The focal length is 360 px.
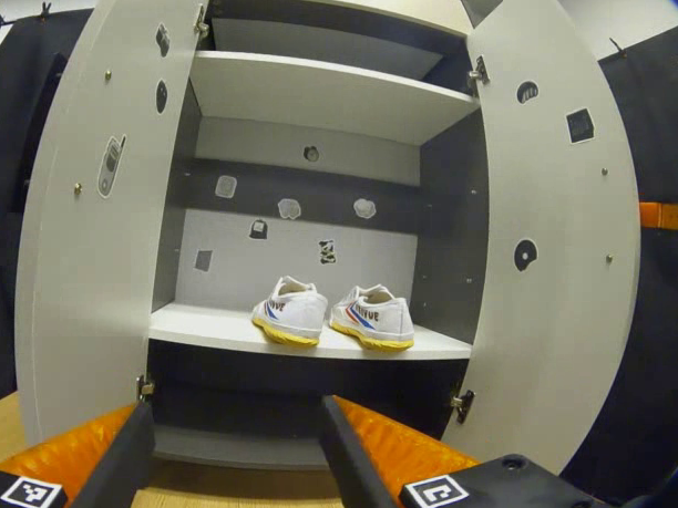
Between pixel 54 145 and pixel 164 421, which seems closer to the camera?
pixel 54 145

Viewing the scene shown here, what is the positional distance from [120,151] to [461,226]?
561 millimetres

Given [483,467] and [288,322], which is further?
[288,322]

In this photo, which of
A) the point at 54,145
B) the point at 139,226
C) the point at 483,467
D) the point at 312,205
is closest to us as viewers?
the point at 483,467

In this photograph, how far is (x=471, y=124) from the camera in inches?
23.01

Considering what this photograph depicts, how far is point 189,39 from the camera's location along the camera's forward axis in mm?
386

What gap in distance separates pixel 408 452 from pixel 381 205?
70.6 centimetres

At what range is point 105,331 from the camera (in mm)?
253

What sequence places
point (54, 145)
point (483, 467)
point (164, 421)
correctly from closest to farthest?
point (483, 467), point (54, 145), point (164, 421)

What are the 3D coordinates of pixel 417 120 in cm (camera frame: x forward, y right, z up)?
(65.3, 17.1, 29.3)

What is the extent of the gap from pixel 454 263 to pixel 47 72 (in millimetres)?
1226

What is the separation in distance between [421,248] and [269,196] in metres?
0.352

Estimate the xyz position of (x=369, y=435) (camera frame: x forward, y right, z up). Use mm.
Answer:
(116, 16, -75)

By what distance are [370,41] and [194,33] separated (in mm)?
367

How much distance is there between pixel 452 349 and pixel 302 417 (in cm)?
33.0

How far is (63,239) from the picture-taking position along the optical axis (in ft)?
0.559

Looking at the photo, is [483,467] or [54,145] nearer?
[483,467]

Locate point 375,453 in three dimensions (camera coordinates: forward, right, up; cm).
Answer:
(10.3, 1.7, -7.5)

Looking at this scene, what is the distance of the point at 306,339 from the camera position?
43.4cm

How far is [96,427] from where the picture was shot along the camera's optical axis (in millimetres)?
94

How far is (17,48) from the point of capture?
0.576 metres

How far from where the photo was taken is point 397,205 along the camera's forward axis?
2.581 feet

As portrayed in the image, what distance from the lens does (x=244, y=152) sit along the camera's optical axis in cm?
69.1
